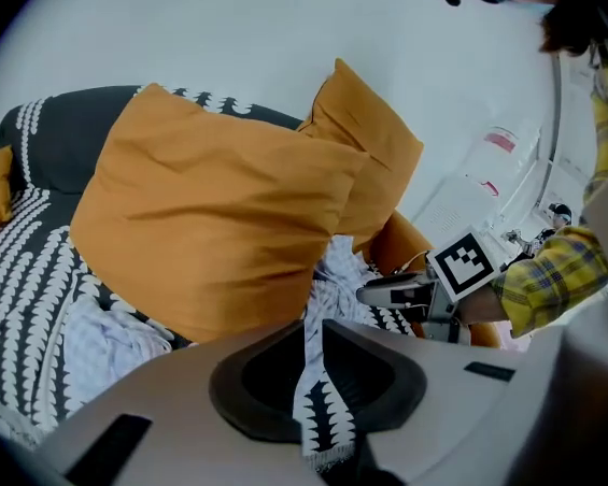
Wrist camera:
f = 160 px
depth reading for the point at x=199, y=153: 19.2 cm.
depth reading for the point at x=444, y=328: 15.5 cm.
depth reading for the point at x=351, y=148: 25.3 cm.
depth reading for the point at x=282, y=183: 20.5 cm.
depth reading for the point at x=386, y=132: 35.3 cm.
